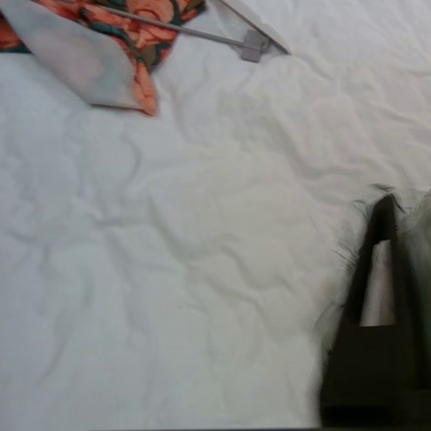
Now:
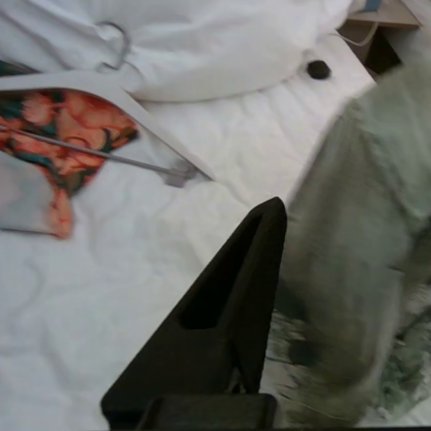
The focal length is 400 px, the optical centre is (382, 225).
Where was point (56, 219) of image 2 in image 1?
[141, 95]
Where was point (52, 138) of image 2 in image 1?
[122, 10]
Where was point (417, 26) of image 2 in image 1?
out of view
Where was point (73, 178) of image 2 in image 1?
[150, 52]
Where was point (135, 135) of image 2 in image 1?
[203, 7]
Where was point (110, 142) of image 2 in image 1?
[179, 14]
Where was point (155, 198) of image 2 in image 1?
[233, 73]
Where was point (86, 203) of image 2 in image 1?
[166, 79]
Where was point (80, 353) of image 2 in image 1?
[186, 226]
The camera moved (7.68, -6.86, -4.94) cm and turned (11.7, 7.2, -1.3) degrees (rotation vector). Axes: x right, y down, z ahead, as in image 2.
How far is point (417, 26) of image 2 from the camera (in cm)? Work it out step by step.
Match in image 1: out of view, so can't triangulate
Estimated depth ≈ 162.0 cm
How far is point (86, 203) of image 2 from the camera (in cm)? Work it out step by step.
Match in image 1: (166, 79)
Lens distortion: small
Without the rotation = (166, 79) rotated by (-11.7, -7.2, 1.3) degrees = (113, 153)
Shift in y = 153 - 203 = -50 px
Pixels from centre = 153 - 225 = -72 px
Depth = (focal length * move down - pixels from centre * move ahead) / shift = (400 * (-6.86) - (-72) * (-4.94)) / (-50) = (-2744 - 355.68) / (-50) = -3099.68 / (-50) = 62.0 cm
